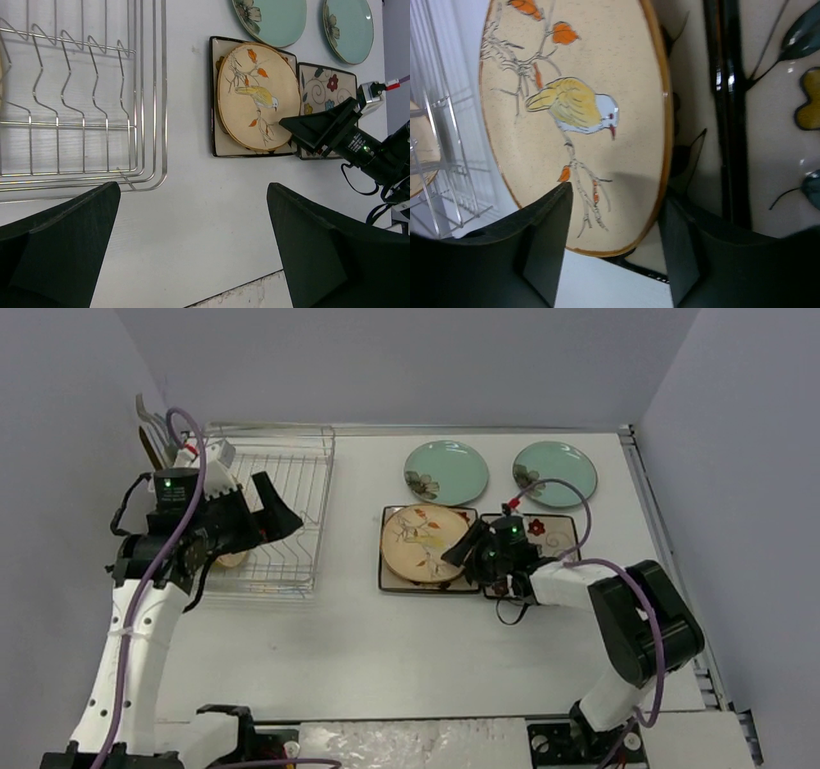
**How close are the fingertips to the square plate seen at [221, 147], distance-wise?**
286 millimetres

